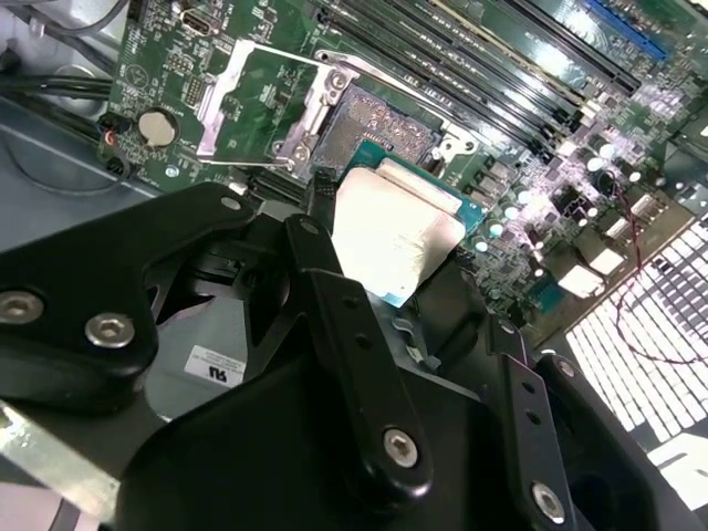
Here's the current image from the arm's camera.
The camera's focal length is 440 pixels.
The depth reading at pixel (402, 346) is 29.3 cm.
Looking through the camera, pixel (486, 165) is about 25.7 cm away.
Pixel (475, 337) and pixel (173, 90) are 21.3 cm apart.
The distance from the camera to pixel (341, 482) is 6.1 cm.
